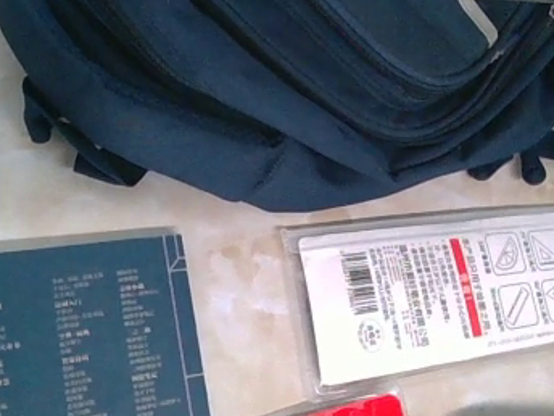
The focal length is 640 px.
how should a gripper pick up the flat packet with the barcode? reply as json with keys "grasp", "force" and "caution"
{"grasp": "pinch it by an exposed edge", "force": "gentle", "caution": "the clear sleeve may be slippery, so lift slowly and keep it level"}
What's nearer the camera in this picture, pixel (x=406, y=302) or pixel (x=374, y=5)? Answer in a sentence.
Comparing pixel (x=406, y=302) with pixel (x=374, y=5), the nearer to the camera is pixel (x=374, y=5).
How far from pixel (x=495, y=365) is the white packet at (x=466, y=294)? I need it in m. Answer in a sentence.
The white packet at (x=466, y=294) and pixel (x=495, y=365) are 0.04m apart.
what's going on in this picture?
a backpack, a book with printed text on its cover and a flat packet in a clear sleeve are lying on a pale marbled surface, with part of something red at the bottom edge.
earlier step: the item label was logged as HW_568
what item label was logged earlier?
HW_568
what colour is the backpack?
dark navy blue
